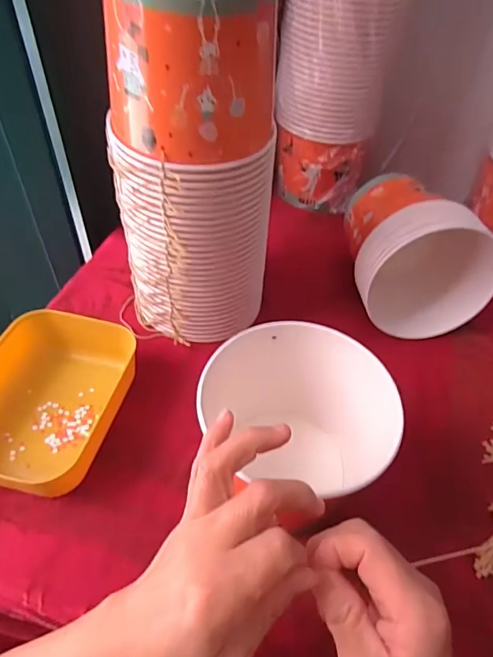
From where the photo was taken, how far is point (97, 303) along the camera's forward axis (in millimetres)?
592

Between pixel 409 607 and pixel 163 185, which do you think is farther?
pixel 163 185

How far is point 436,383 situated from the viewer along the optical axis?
51.8 centimetres

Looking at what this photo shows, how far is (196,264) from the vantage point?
453mm

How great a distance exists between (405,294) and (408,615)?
404 mm

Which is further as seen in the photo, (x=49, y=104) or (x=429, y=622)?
(x=49, y=104)

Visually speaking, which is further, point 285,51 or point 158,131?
point 285,51

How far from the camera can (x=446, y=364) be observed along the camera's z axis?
533 millimetres

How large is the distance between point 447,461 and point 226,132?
40.0 centimetres

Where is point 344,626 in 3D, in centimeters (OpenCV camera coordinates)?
(5.2, 15.8, 21.7)

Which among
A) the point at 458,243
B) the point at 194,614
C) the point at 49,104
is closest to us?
the point at 194,614

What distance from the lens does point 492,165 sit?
69.2cm

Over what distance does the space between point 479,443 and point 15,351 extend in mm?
522

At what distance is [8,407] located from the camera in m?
0.46

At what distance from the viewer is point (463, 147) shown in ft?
2.46

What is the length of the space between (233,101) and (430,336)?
0.37m

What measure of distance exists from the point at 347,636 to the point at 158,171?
373 millimetres

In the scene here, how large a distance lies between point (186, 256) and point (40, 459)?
25.4cm

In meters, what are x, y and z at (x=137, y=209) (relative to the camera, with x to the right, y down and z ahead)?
(-0.108, -0.116, 0.436)

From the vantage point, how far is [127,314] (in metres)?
0.58

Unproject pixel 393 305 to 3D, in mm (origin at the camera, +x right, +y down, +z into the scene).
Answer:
(188, -29, 548)

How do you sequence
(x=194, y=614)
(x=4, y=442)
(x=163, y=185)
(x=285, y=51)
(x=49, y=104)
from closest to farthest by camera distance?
(x=194, y=614)
(x=163, y=185)
(x=4, y=442)
(x=49, y=104)
(x=285, y=51)

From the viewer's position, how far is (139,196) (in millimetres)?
422
